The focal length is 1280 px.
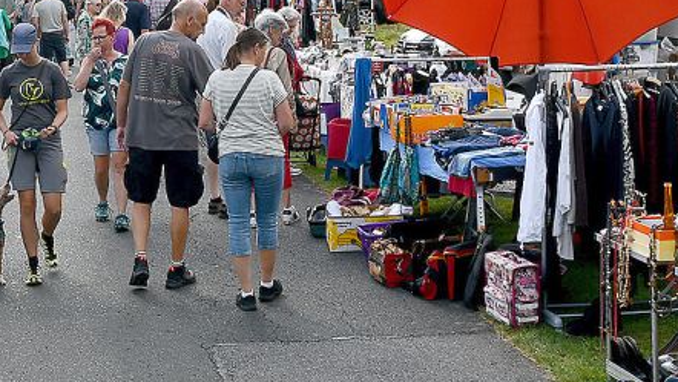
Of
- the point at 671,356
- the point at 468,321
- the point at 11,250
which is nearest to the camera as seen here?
the point at 671,356

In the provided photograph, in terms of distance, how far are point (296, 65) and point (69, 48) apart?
50.7ft

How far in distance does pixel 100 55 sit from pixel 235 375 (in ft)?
14.4

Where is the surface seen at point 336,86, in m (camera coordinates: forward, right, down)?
(13.22, -0.03, -1.07)

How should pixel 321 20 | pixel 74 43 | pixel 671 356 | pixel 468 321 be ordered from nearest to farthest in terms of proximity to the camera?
pixel 671 356, pixel 468 321, pixel 321 20, pixel 74 43

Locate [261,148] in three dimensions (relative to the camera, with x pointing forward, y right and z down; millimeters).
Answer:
(8604, -522, -289)

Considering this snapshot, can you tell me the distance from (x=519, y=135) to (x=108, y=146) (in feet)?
12.1

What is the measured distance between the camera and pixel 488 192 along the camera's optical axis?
9.22 meters

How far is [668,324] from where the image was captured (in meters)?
8.40

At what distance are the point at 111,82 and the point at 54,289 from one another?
240 centimetres

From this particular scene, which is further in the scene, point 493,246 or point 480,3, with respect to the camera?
point 493,246

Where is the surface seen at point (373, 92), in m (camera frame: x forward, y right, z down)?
(11.79, 0.31, -0.90)

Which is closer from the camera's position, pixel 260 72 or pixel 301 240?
pixel 260 72

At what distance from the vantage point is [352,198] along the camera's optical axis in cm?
1095

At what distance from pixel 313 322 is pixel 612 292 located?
6.66 feet

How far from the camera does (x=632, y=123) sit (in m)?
8.26

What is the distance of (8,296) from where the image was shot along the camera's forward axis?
9136mm

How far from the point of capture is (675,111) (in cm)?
832

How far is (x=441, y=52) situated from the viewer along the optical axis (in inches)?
551

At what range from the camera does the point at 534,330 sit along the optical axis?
8331 millimetres

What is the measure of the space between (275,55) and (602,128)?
369cm

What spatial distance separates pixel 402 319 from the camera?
8642 millimetres
